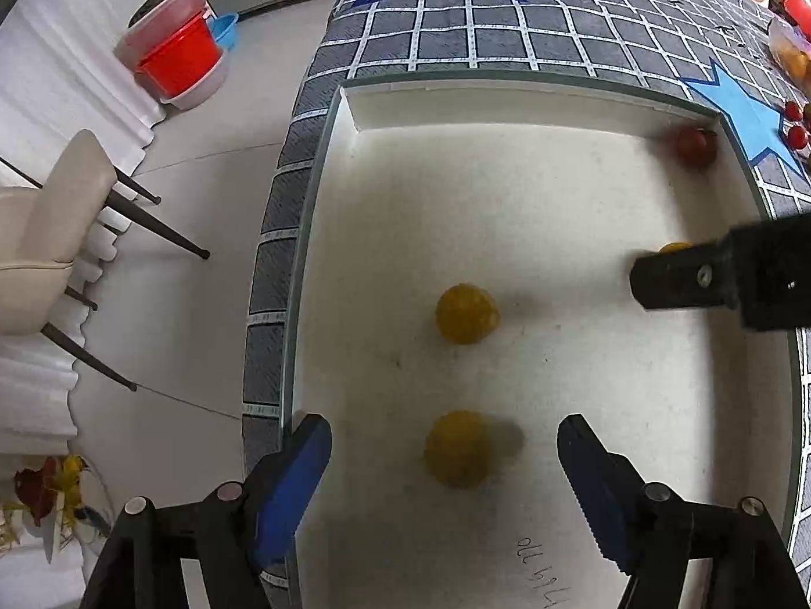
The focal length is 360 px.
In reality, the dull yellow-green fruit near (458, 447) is 2.6 cm wide.
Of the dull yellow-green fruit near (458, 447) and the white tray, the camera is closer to the dull yellow-green fruit.
